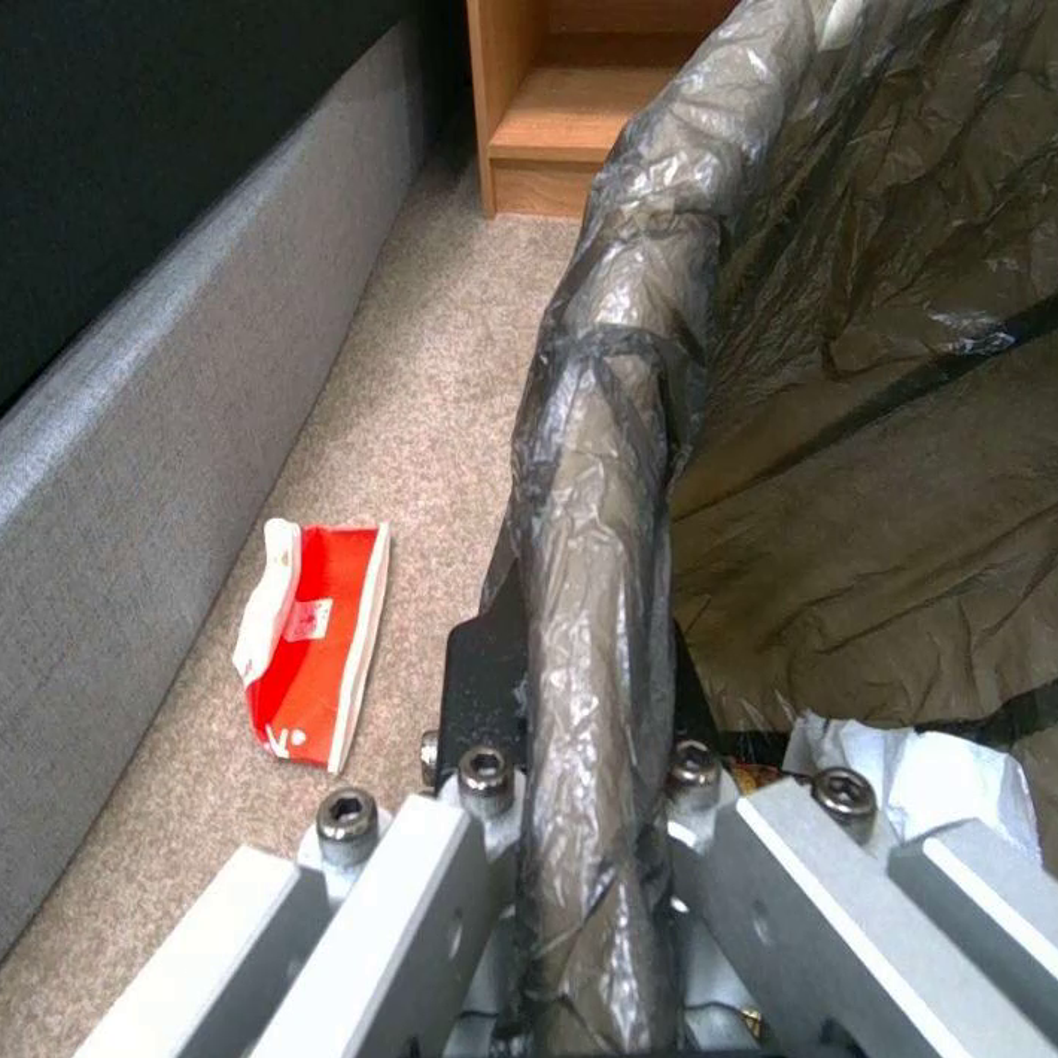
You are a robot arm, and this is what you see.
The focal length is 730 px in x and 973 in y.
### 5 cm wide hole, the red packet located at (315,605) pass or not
Nope

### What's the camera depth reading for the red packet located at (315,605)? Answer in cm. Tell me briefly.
About 56 cm.

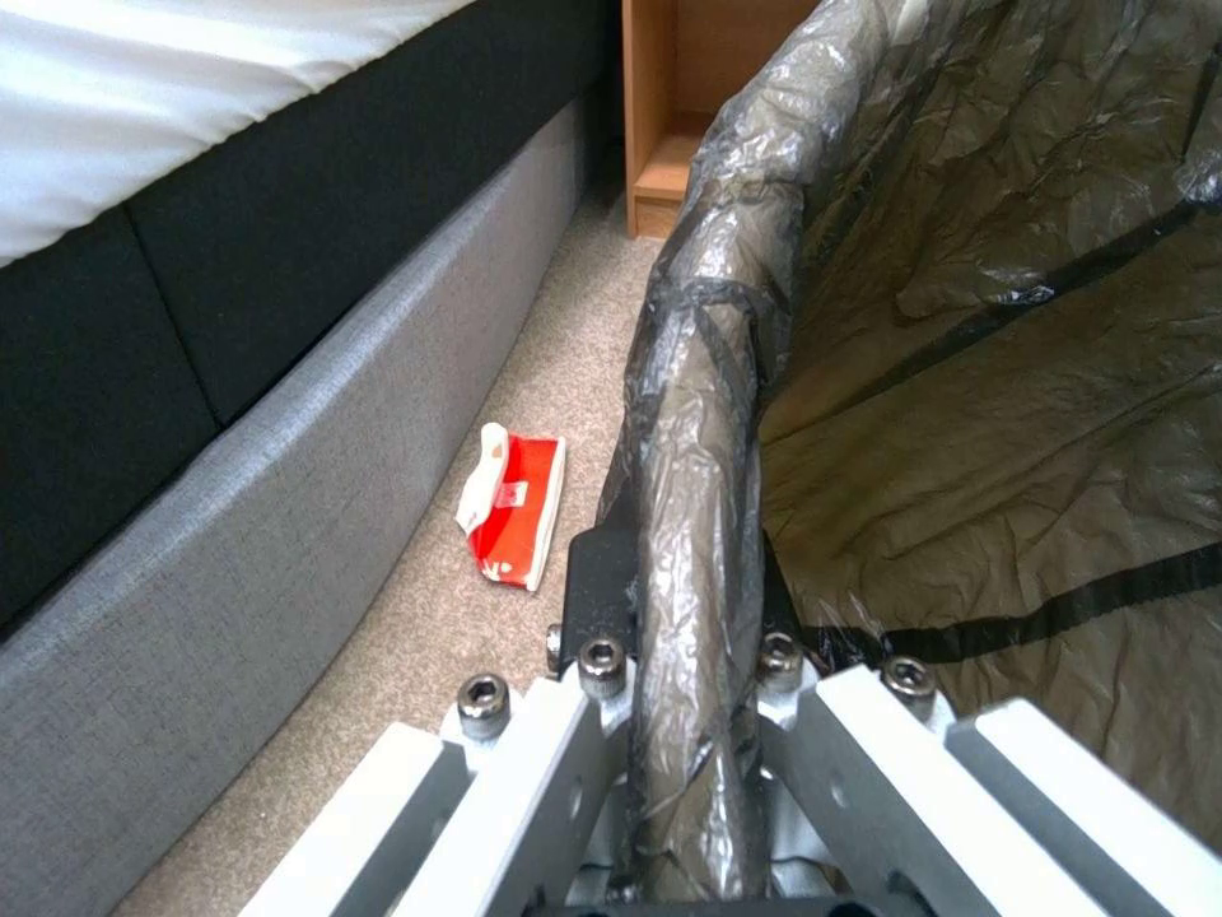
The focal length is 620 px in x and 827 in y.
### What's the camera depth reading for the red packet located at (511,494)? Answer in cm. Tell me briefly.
About 68 cm.

